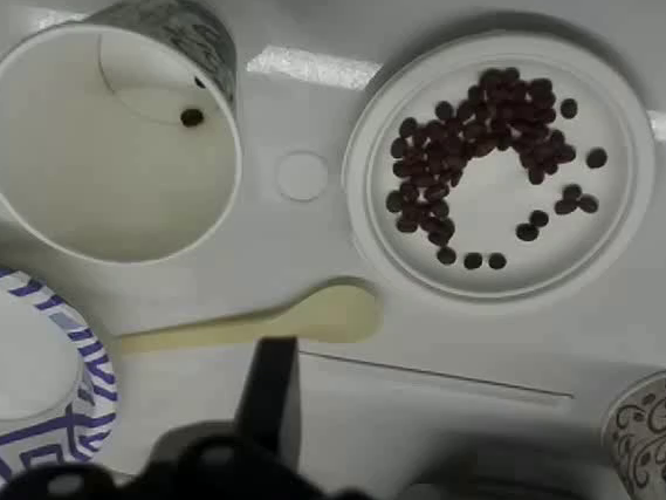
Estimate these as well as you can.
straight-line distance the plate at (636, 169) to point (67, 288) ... 30 centimeters
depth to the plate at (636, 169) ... 41 centimeters
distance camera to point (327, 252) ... 45 centimeters
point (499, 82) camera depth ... 40 centimeters
